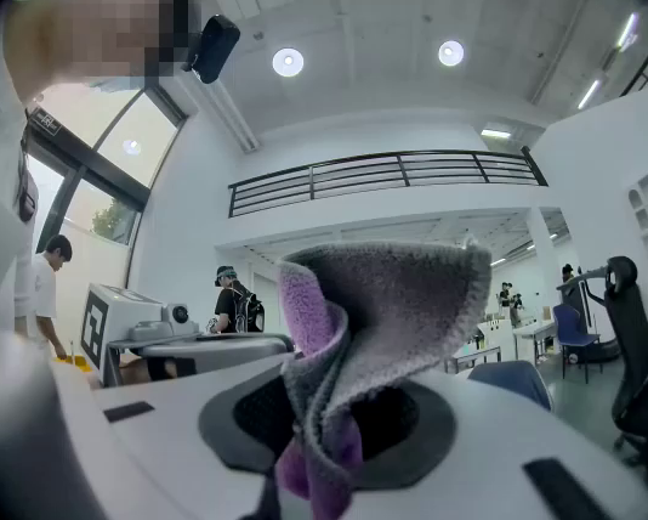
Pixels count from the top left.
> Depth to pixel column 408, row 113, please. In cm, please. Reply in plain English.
From where the picture was taken, pixel column 408, row 113 is about 262.6cm away.
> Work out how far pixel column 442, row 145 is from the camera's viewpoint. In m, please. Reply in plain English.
In camera coordinates, pixel column 442, row 145 has a depth of 2.488m.
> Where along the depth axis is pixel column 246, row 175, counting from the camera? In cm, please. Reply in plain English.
Measured from the camera, pixel column 246, row 175 is 291.5cm away.
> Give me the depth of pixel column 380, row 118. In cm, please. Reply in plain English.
Pixel column 380, row 118 is at a depth of 275.9cm.
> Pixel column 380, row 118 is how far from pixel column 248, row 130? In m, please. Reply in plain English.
The 3D distance between pixel column 248, row 130 and pixel column 380, row 118 comes to 2.315m.
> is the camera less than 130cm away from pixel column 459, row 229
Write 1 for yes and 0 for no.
0
